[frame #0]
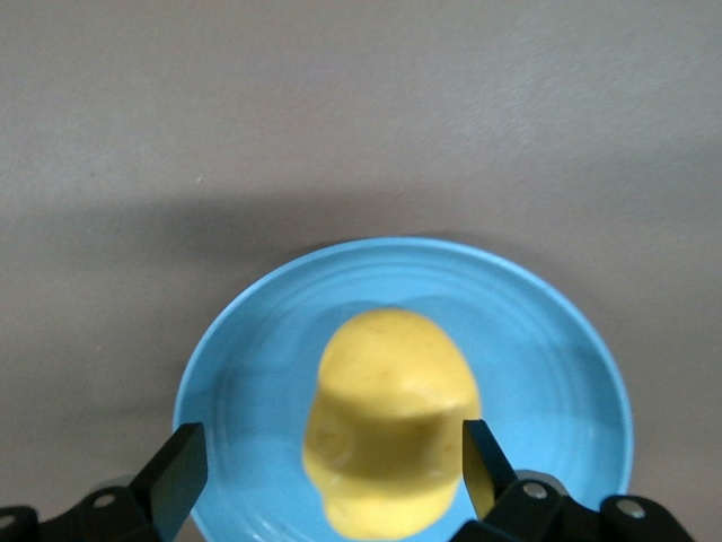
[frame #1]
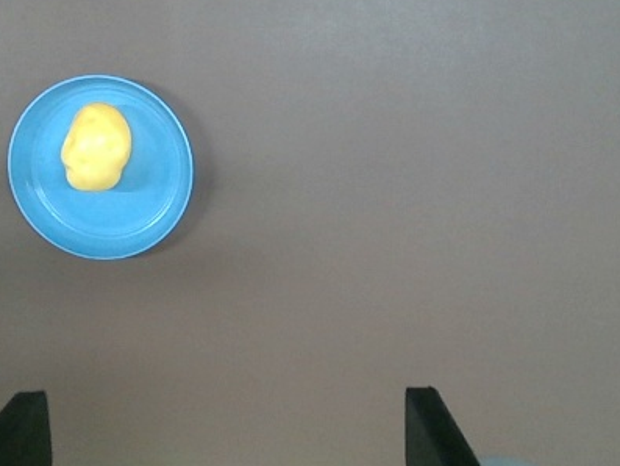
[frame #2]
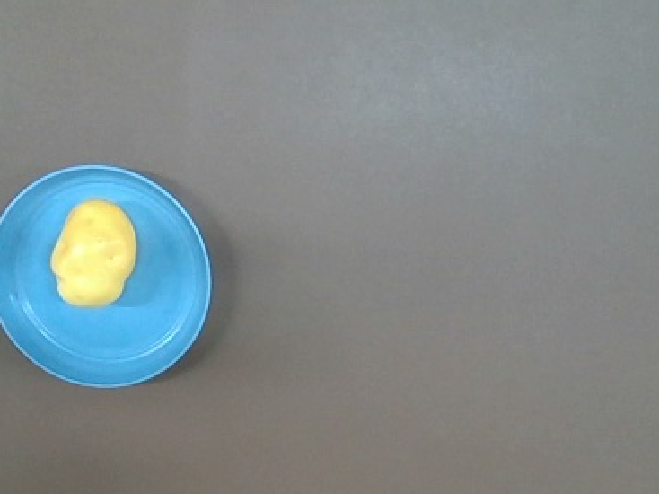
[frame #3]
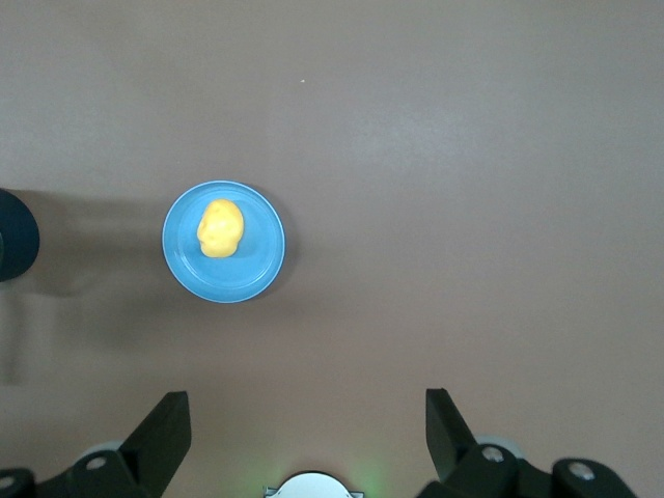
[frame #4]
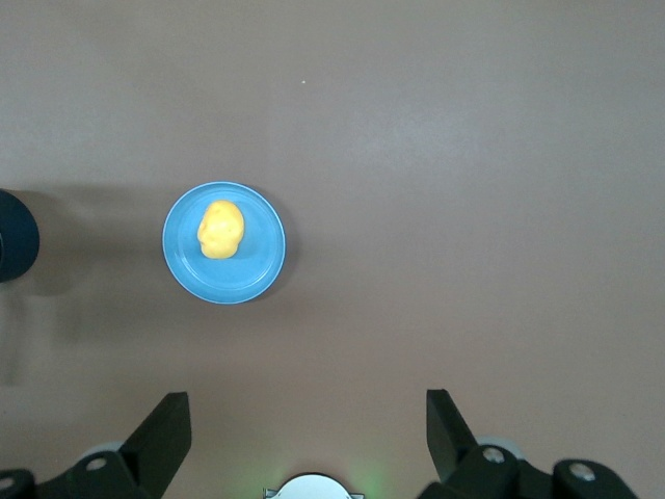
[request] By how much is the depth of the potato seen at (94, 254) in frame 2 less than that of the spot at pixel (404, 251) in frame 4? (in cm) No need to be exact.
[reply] 9 cm.
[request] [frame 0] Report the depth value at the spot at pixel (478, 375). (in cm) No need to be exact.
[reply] ~20 cm.
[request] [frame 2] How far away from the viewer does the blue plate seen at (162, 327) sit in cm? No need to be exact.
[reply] ~62 cm.
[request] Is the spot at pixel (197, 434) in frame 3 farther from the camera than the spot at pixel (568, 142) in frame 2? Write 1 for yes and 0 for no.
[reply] 1
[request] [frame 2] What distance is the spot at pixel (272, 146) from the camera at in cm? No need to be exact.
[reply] ~61 cm.
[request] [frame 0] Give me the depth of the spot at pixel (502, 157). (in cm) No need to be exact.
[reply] ~18 cm.
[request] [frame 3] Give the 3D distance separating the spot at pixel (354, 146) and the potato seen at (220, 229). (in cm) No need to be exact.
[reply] ~24 cm.
